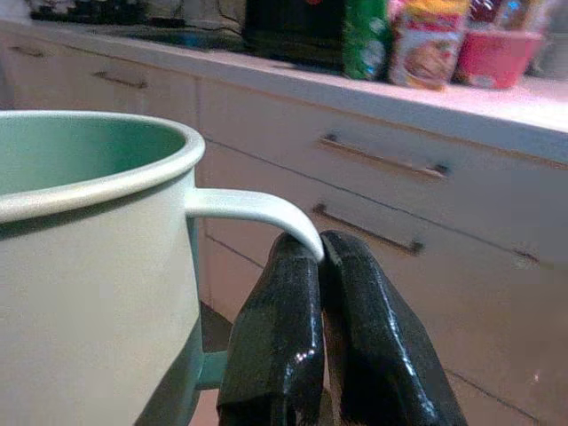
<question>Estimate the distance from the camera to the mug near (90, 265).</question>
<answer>Depth: 7.0 cm.</answer>
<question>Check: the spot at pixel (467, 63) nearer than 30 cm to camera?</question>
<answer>No.</answer>
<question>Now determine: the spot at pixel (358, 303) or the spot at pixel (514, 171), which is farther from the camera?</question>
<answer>Farther: the spot at pixel (514, 171)</answer>
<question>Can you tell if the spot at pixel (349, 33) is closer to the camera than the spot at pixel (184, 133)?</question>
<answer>No.</answer>
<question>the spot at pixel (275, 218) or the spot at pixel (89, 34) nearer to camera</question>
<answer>The spot at pixel (275, 218) sits closer.</answer>
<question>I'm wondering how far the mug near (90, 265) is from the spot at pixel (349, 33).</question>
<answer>About 59.6 cm.</answer>
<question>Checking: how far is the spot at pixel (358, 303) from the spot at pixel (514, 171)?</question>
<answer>Roughly 47.2 cm in a straight line.</answer>
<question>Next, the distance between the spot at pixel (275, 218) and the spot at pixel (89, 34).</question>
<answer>I'd say 107.7 cm.</answer>
